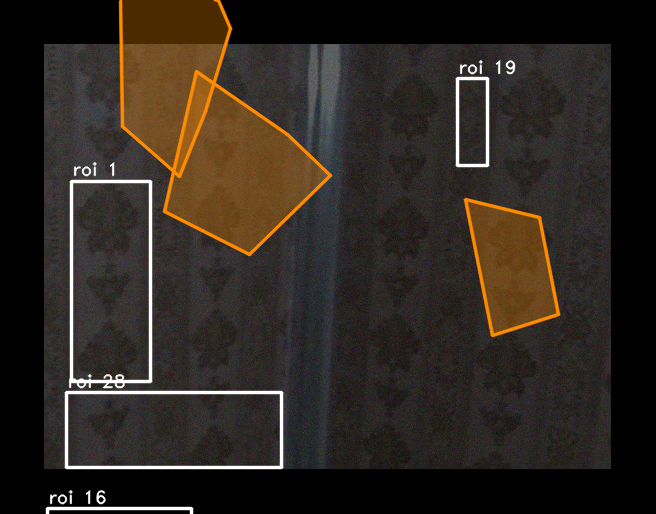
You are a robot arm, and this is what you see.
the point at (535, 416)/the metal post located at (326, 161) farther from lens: the metal post located at (326, 161)
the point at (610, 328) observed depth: 72.7 cm
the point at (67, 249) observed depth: 67.3 cm
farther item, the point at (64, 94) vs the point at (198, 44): the point at (198, 44)
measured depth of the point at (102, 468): 72.3 cm
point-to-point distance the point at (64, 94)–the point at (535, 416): 55.5 cm
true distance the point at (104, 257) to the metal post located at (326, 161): 31.0 cm
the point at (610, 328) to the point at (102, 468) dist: 52.0 cm
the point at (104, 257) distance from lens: 70.4 cm
